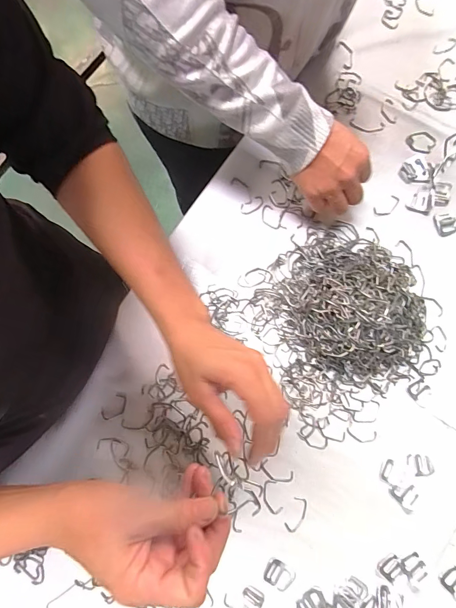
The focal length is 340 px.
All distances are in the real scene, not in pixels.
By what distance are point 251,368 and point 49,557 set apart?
35.3 centimetres

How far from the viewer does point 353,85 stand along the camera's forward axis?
52.4 cm

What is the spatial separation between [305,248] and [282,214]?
58mm

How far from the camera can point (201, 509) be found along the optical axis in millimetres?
218

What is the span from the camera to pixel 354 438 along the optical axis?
39.9 cm

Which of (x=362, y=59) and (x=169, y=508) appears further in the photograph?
(x=362, y=59)

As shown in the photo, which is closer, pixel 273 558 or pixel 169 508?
pixel 169 508

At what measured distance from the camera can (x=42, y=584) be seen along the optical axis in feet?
1.209

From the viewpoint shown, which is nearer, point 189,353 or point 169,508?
point 169,508

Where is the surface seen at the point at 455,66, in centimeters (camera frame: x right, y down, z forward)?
(33.5, -34.8, 53.0)

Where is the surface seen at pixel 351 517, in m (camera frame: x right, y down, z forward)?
(0.141, 0.246, 0.375)

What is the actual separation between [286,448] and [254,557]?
0.124 m

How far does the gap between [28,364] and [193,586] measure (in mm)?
214

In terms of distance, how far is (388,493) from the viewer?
0.380 metres

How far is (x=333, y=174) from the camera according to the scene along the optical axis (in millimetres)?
381

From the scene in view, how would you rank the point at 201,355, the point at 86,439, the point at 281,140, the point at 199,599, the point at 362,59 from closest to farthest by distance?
the point at 199,599 < the point at 201,355 < the point at 281,140 < the point at 86,439 < the point at 362,59

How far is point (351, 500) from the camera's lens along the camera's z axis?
38.0 centimetres

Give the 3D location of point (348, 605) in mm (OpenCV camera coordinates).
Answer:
(131, 329, 349)

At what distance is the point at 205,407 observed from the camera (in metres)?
0.255

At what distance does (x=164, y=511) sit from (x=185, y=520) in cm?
1.5

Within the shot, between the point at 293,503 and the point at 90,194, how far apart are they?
0.382 m

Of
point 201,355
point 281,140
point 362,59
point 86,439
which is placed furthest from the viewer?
point 362,59

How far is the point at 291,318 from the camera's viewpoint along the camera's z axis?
16.95 inches
